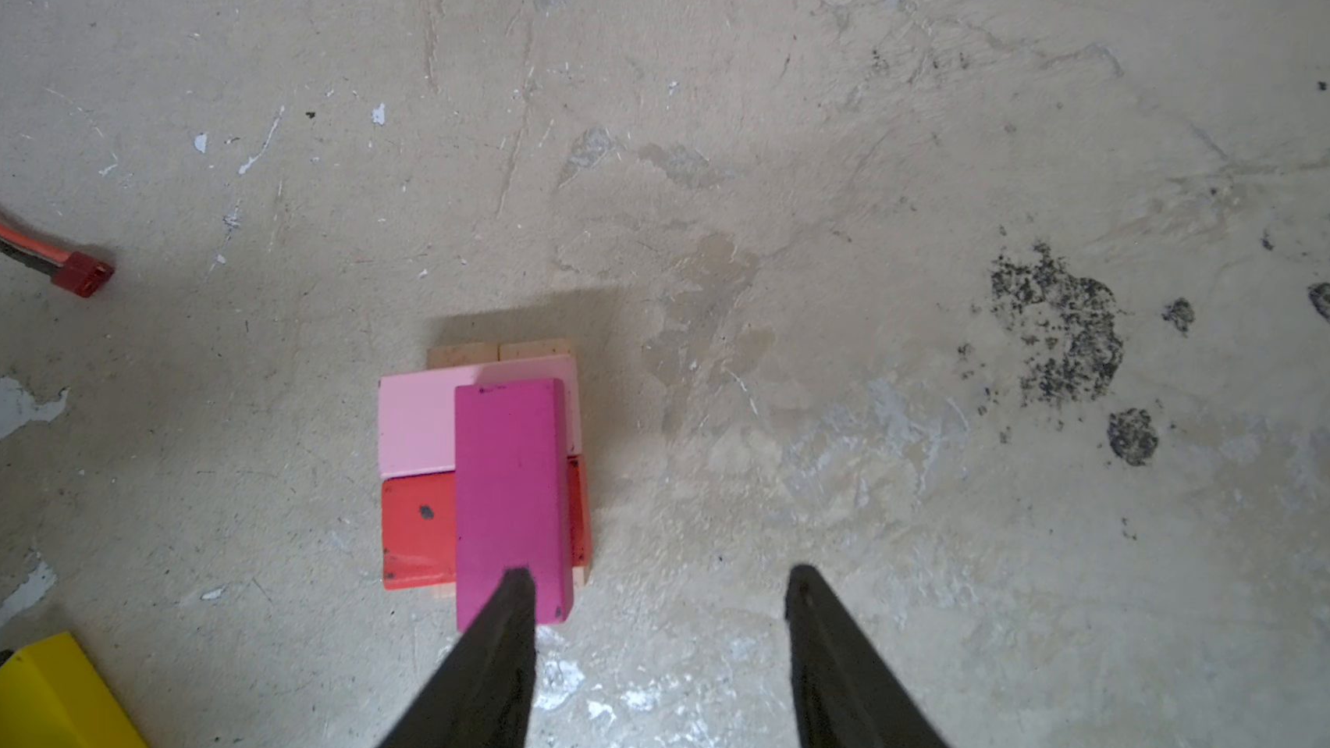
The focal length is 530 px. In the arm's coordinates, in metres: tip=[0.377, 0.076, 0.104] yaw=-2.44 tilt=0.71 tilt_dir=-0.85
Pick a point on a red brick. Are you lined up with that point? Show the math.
Red brick: pixel (414, 530)
Where the gripper would land, going straight down: (656, 521)
Offset right in the image ≈ -0.072 m
Offset up in the image ≈ 0.002 m
Image right, in the arm's axes = (cos(yaw), sin(yaw)) = (cos(-2.44), sin(-2.44)) = (-0.764, -0.645)
Image up, in the arm's axes = (-sin(yaw), cos(yaw)) = (0.645, -0.764)
Move = offset right × image right + offset up × image up = -0.072 × (-0.764, -0.645) + 0.002 × (0.645, -0.764) = (0.056, 0.045) m
Goal = tip + move = (0.377, 0.076) + (0.056, 0.045) = (0.433, 0.121) m
Length of the move = √(0.056² + 0.045²) = 0.072 m
Lined up (within 0.02 m)? 0.072 ≥ 0.02, so no
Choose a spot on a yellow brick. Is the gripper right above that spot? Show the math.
Yellow brick: pixel (51, 714)
Where the gripper would land, going straight down: (656, 521)
Offset right in the image ≈ -0.185 m
Offset up in the image ≈ -0.049 m
Image right, in the arm's axes = (cos(yaw), sin(yaw)) = (cos(-2.44), sin(-2.44)) = (-0.764, -0.645)
Image up, in the arm's axes = (-sin(yaw), cos(yaw)) = (0.645, -0.764)
Move = offset right × image right + offset up × image up = -0.185 × (-0.764, -0.645) + (-0.049) × (0.645, -0.764) = (0.110, 0.157) m
Goal = tip + move = (0.377, 0.076) + (0.110, 0.157) = (0.487, 0.233) m
Length of the move = √(0.110² + 0.157²) = 0.192 m
Lined up (within 0.02 m)? 0.192 ≥ 0.02, so no
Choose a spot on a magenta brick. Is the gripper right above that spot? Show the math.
Magenta brick: pixel (508, 491)
Where the gripper would land, going straight down: (656, 521)
Offset right in the image ≈ -0.040 m
Offset up in the image ≈ 0.013 m
Image right, in the arm's axes = (cos(yaw), sin(yaw)) = (cos(-2.44), sin(-2.44)) = (-0.764, -0.645)
Image up, in the arm's axes = (-sin(yaw), cos(yaw)) = (0.645, -0.764)
Move = offset right × image right + offset up × image up = -0.040 × (-0.764, -0.645) + 0.013 × (0.645, -0.764) = (0.039, 0.016) m
Goal = tip + move = (0.377, 0.076) + (0.039, 0.016) = (0.416, 0.092) m
Length of the move = √(0.039² + 0.016²) = 0.042 m
Lined up (within 0.02 m)? 0.042 ≥ 0.02, so no
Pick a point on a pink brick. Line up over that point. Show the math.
Pink brick: pixel (414, 425)
Where the gripper would land, going straight down: (656, 521)
Offset right in the image ≈ -0.074 m
Offset up in the image ≈ 0.031 m
Image right, in the arm's axes = (cos(yaw), sin(yaw)) = (cos(-2.44), sin(-2.44)) = (-0.764, -0.645)
Image up, in the arm's axes = (-sin(yaw), cos(yaw)) = (0.645, -0.764)
Move = offset right × image right + offset up × image up = -0.074 × (-0.764, -0.645) + 0.031 × (0.645, -0.764) = (0.077, 0.024) m
Goal = tip + move = (0.377, 0.076) + (0.077, 0.024) = (0.454, 0.100) m
Length of the move = √(0.077² + 0.024²) = 0.081 m
Lined up to begin with (within 0.02 m)? 0.081 ≥ 0.02, so no
